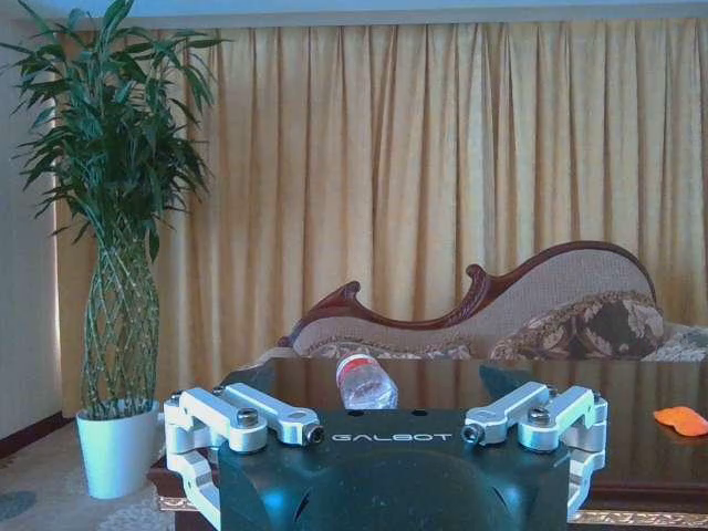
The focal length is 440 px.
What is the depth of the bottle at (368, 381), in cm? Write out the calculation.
True span: about 6.8 cm
Opposite edges: (336, 381), (392, 381)
Span in the image = 392 - 336 = 56 px
Depth = focal length * true span / span in the image = 440 * 6.8 / 56 = 53.4 cm
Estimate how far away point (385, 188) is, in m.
2.543
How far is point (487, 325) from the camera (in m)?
1.936
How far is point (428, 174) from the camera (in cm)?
253.0
